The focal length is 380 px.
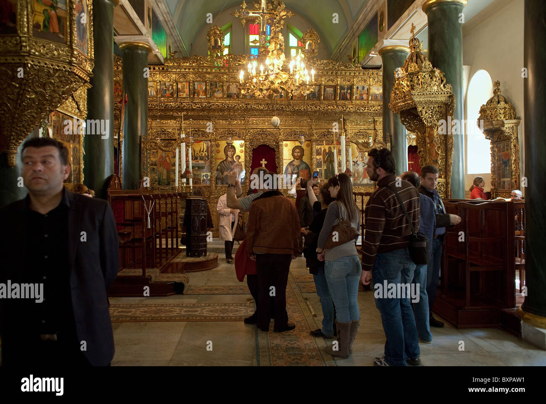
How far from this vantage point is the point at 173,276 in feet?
20.2

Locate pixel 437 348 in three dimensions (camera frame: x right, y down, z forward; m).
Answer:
(1.56, 1.39, 3.60)

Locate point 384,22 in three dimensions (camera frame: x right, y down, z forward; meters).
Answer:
(3.07, -4.96, 10.51)

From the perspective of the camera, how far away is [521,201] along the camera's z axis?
4672mm

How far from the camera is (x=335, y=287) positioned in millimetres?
3385

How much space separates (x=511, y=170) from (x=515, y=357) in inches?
300

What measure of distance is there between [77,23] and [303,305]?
4123 millimetres

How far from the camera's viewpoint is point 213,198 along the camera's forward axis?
1280cm

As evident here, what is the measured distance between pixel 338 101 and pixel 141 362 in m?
11.4

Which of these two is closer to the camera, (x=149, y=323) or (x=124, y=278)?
(x=149, y=323)

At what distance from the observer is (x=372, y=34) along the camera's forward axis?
11664 millimetres

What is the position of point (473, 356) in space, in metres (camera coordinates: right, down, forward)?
(1.81, 1.39, 3.41)

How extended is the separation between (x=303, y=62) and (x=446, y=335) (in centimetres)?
701

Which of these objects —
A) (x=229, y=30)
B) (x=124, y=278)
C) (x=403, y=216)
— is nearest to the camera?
(x=403, y=216)

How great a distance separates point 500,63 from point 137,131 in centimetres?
1024

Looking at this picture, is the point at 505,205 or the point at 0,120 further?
the point at 505,205

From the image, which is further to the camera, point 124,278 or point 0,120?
point 124,278

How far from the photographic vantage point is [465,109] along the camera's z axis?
12.3m

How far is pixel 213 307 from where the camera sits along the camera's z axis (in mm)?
5027

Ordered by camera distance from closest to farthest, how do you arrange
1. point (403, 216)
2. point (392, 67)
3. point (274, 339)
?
point (403, 216) < point (274, 339) < point (392, 67)

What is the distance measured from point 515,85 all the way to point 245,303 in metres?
9.13

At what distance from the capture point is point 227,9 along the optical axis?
18656mm

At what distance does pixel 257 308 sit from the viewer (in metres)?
4.16
